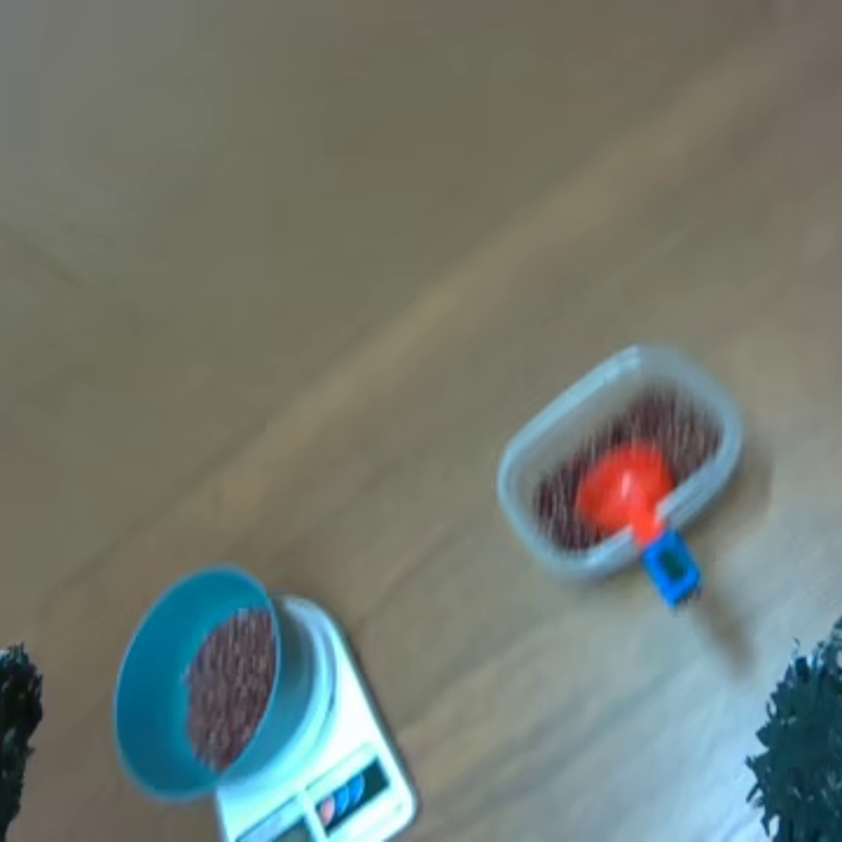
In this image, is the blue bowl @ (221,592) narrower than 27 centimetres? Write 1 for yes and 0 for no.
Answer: 1
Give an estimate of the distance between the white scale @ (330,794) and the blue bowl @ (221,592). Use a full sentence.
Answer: A straight line from the white scale @ (330,794) to the blue bowl @ (221,592) would be 17.7 centimetres long.
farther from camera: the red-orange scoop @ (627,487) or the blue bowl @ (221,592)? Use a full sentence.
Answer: From the camera's viewpoint, the farther of the red-orange scoop @ (627,487) and the blue bowl @ (221,592) is the blue bowl.
